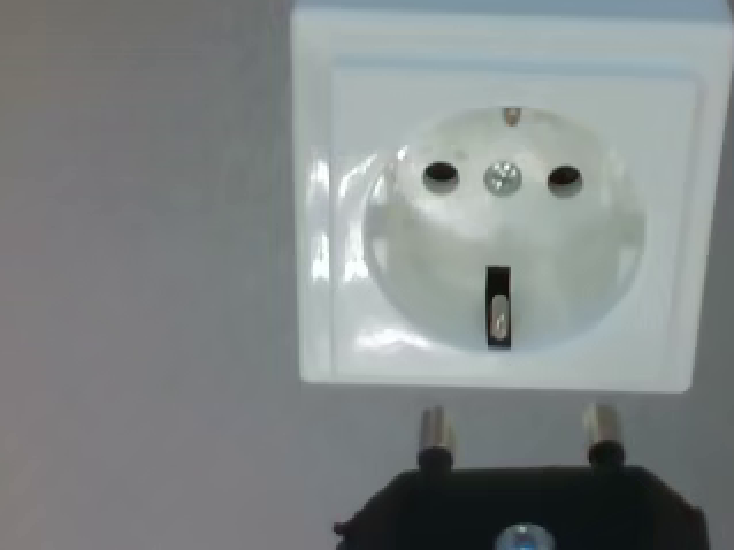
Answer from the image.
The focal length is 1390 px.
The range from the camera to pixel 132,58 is 24.3 cm.
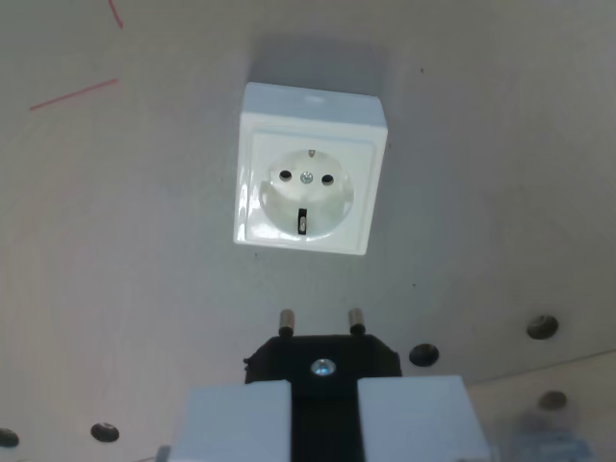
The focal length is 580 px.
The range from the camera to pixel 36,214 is 30.7 cm.
